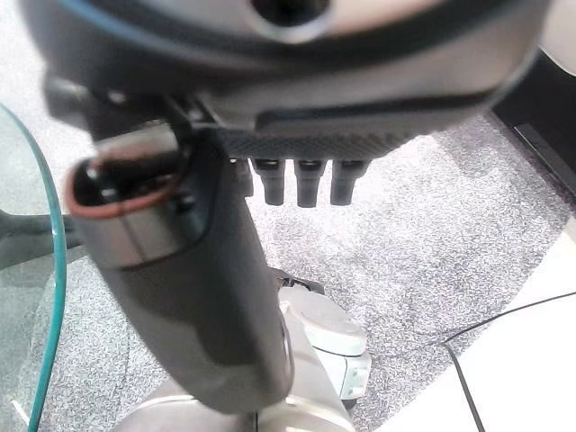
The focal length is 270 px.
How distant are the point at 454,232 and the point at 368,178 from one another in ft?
0.729

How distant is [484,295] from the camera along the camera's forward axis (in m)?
0.582

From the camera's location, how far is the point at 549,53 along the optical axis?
44.9 centimetres

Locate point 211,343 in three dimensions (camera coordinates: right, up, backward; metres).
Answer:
(-0.019, -0.030, -0.070)

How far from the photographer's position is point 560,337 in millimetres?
571

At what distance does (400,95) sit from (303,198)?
0.133 meters

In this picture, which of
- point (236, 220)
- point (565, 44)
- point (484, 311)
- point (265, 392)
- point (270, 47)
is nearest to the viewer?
point (270, 47)

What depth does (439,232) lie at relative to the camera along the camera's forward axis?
0.603 meters

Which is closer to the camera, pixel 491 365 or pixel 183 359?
pixel 183 359

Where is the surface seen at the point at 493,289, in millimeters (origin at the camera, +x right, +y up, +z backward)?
(441, -139, -584)

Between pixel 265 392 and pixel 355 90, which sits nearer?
pixel 355 90

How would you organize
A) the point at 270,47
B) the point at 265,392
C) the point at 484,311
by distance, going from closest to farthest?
the point at 270,47 → the point at 265,392 → the point at 484,311

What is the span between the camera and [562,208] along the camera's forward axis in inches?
23.75

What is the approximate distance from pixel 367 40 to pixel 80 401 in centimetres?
79.1

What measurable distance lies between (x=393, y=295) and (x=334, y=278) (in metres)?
0.131

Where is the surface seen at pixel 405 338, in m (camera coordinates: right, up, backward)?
(0.247, -0.240, -0.571)

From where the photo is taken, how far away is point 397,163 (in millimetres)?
628

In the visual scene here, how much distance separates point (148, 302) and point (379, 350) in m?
0.608

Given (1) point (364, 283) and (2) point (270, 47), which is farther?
(1) point (364, 283)

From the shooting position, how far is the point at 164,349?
0.226 ft

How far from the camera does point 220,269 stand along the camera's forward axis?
0.064 meters

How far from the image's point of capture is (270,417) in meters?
0.117

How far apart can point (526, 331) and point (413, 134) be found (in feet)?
2.438
